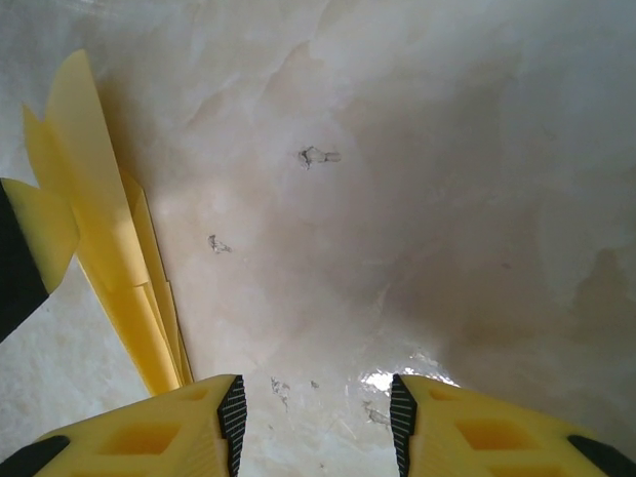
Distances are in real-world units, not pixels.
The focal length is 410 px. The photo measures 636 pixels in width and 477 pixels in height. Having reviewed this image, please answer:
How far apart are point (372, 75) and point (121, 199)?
4.57 inches

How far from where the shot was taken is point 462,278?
95 millimetres

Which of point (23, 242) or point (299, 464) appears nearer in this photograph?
point (23, 242)

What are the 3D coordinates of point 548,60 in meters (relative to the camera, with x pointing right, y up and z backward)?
(0.045, 0.035, -0.078)

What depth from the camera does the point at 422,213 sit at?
0.323 ft

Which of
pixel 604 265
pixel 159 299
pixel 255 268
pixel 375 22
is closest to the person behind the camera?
pixel 604 265

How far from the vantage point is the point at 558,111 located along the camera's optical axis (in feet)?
0.258

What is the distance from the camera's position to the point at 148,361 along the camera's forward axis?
167 mm

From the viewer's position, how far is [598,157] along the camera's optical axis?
2.99 inches

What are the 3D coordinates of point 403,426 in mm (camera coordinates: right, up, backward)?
(19, -41, -87)

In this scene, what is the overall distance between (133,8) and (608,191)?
0.169m

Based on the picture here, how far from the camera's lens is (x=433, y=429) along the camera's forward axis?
6.7cm

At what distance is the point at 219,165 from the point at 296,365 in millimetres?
72

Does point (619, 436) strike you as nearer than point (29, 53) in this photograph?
Yes

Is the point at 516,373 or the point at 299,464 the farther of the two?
the point at 299,464

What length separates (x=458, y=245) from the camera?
3.71 inches

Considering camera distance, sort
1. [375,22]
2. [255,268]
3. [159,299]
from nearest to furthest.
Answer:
[375,22], [255,268], [159,299]

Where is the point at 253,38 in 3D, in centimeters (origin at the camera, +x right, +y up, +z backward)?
(-1.9, 6.0, -12.1)

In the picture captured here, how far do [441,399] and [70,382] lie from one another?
25.8 cm

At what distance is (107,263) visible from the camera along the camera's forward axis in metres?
0.172

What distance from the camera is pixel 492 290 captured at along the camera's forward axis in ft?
0.299

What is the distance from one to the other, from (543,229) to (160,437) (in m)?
0.084
